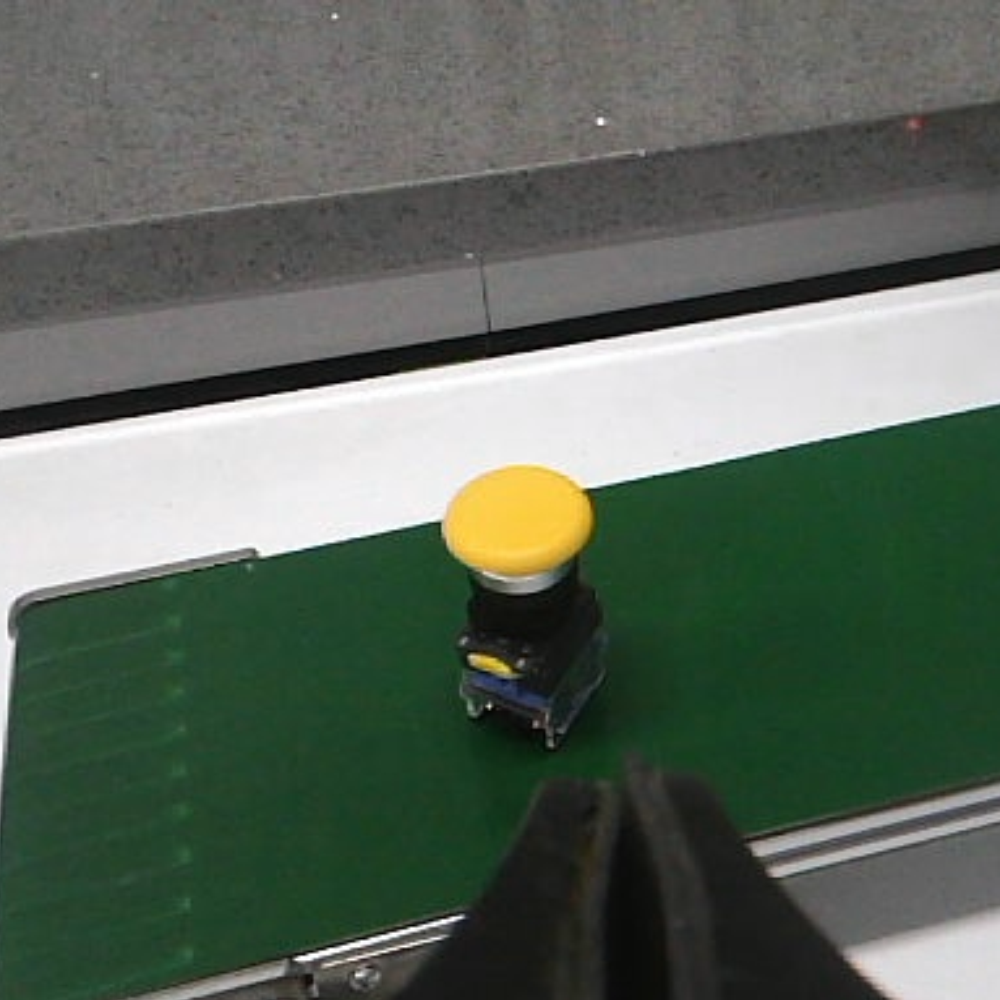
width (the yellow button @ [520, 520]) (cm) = 3.7
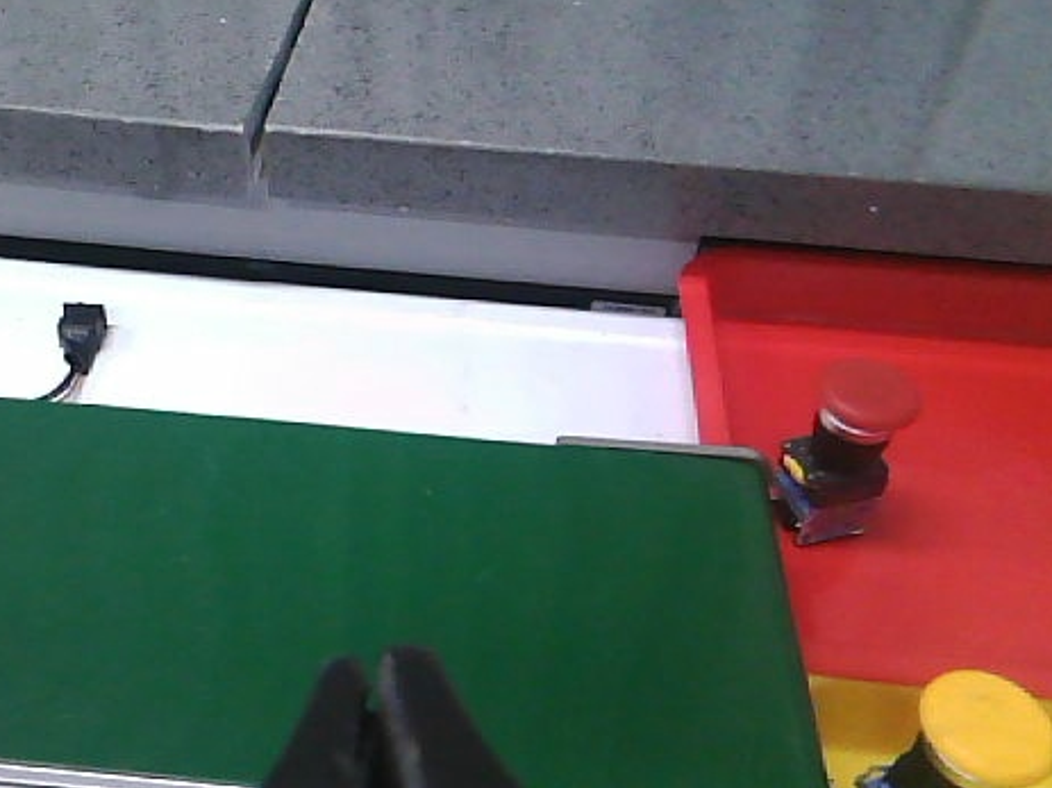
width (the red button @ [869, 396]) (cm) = 3.7
